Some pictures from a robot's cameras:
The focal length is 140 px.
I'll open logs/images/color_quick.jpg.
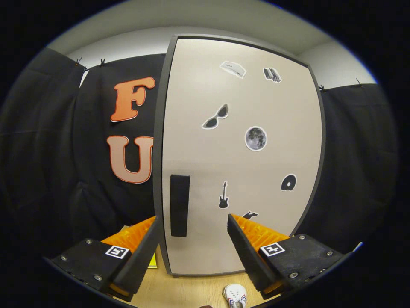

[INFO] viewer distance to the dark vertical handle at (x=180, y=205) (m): 0.226
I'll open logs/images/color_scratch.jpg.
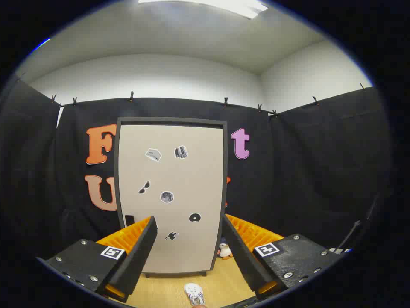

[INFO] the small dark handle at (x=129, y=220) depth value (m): 0.361
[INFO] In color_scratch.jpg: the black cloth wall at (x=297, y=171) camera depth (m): 0.969
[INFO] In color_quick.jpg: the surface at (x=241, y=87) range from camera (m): 0.223
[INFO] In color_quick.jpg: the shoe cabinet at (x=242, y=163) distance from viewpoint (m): 0.236
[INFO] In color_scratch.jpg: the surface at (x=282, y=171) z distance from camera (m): 1.112
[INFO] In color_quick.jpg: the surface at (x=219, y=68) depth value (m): 0.217
